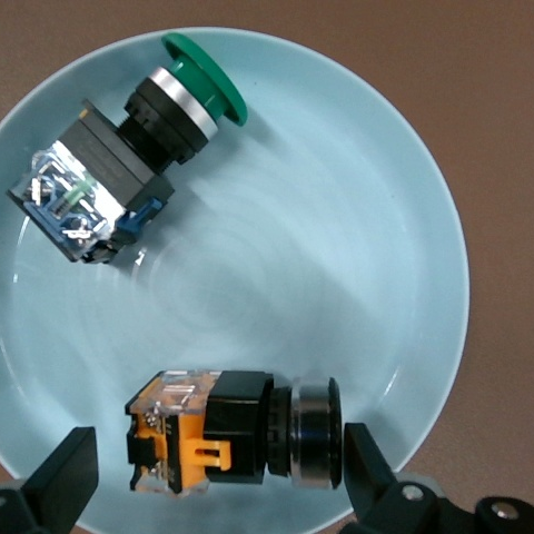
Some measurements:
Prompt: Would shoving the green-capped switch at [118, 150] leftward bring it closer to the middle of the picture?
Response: no

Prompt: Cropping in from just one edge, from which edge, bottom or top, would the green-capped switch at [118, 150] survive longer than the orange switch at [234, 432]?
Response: bottom

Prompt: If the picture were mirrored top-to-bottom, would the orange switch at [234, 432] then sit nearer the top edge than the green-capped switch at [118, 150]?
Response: yes

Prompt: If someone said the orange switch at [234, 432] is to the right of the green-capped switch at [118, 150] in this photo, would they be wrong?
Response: no

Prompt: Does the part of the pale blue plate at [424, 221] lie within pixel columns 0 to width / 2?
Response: no

